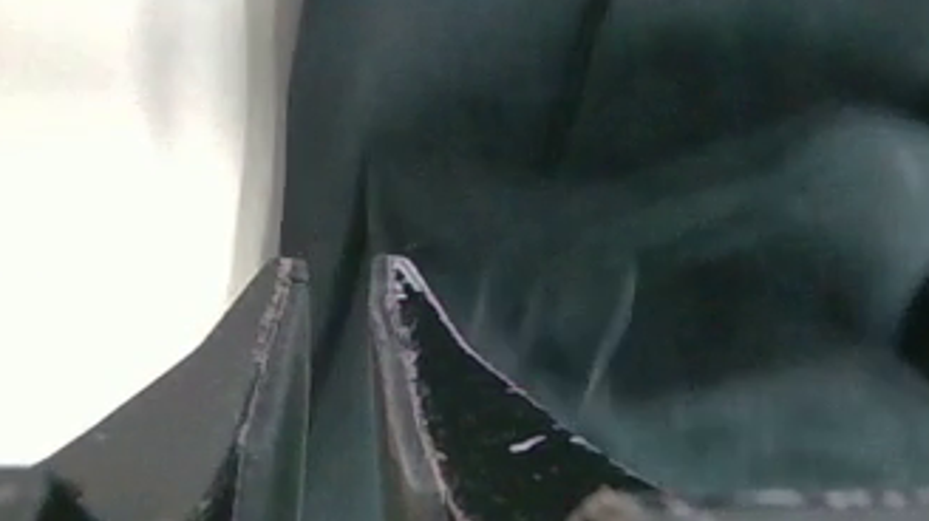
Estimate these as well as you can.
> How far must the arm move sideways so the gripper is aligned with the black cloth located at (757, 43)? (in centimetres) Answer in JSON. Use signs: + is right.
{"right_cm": 8.6}
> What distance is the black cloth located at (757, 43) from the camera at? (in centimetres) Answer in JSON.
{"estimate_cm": 22.6}
